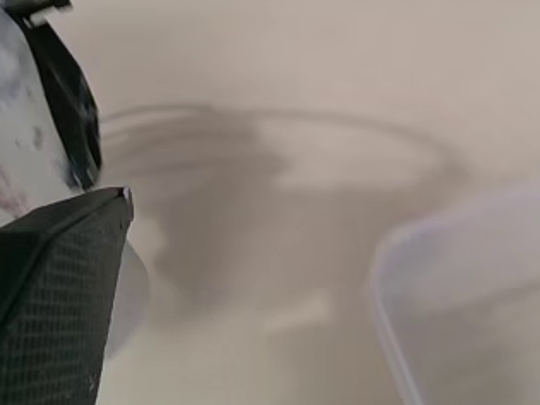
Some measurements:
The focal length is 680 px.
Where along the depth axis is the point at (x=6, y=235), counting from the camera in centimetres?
7.8 cm.

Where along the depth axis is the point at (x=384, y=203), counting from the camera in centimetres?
30.6 cm.

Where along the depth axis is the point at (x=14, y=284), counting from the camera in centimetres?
6.9 cm.

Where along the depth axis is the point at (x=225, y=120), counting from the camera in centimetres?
37.7 cm.

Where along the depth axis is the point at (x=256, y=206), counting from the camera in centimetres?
32.6 cm.

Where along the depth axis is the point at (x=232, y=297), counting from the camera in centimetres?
29.2 cm.

